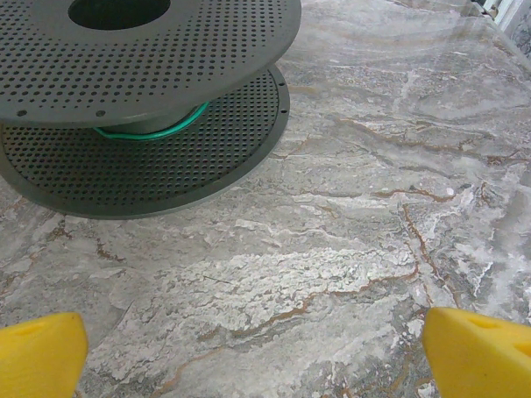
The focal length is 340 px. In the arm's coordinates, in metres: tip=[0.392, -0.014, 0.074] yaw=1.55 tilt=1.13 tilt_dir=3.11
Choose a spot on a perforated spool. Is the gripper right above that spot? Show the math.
Perforated spool: pixel (80, 173)
Going straight down, the gripper lands at: (254, 375)
Error right in the image ≈ -0.097 m
Error up in the image ≈ 0.103 m
Image right, in the arm's axes = (cos(yaw), sin(yaw)) = (cos(1.55), sin(1.55)) = (0.021, 1.000)
Image up, in the arm's axes = (-sin(yaw), cos(yaw)) = (-1.000, 0.021)
Move = error right * image right + error up * image up = -0.097 * (0.021, 1.000) + 0.103 * (-1.000, 0.021) = (-0.105, -0.095) m
Target = tip + move = (0.392, -0.014) + (-0.105, -0.095) = (0.287, -0.109) m
Distance to move = sqrt((-0.105)^2 + (-0.095)^2) = 0.142 m
Lined up (within 0.02 m)? 0.142 >= 0.02, so no
